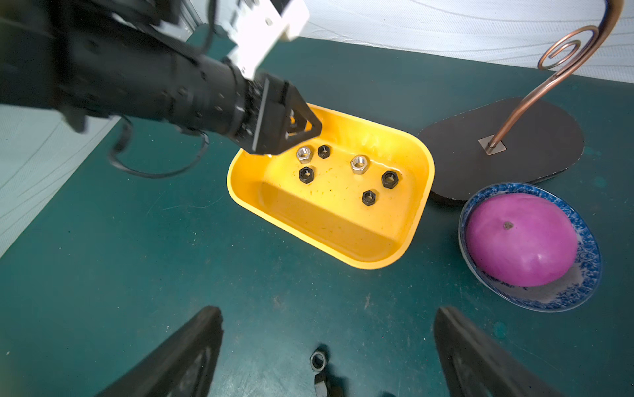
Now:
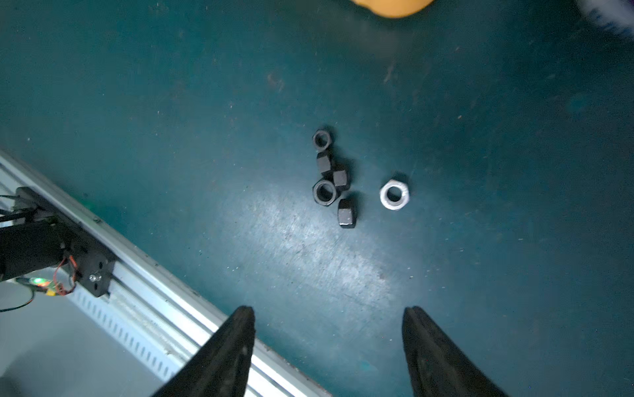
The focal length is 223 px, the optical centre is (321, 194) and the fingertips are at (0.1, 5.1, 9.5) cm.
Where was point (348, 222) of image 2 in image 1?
out of view
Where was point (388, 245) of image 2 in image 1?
out of view
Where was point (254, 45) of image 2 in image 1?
[265, 274]
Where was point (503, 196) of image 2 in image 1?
out of view
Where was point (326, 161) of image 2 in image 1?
[323, 387]
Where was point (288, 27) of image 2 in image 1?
[292, 263]
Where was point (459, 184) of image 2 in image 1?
out of view
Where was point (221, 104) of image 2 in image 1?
[230, 321]
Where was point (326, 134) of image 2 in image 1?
[322, 355]
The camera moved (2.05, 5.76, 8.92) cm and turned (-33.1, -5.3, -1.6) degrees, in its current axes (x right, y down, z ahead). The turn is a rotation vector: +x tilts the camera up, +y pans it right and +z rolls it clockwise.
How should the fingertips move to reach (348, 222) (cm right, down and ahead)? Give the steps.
Same point in image 1: out of view, so can't triangulate
Estimated depth ≈ 20.6 cm
Right of the camera ≈ 2.5 cm
Down from the camera ≈ 2.4 cm
From the fingertips = (right, down, depth) − fingertips = (2.5, 2.4, 20.6) − (0.1, 5.1, 9.5) = (2.4, -2.7, 11.1) cm
Between the fingers? no
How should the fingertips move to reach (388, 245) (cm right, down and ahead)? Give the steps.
Same point in image 1: out of view, so can't triangulate
Estimated depth ≈ 21.3 cm
Right of the camera ≈ 6.4 cm
Down from the camera ≈ 4.5 cm
From the fingertips = (right, down, depth) − fingertips = (6.4, 4.5, 21.3) − (0.1, 5.1, 9.5) = (6.3, -0.6, 11.8) cm
Between the fingers? no
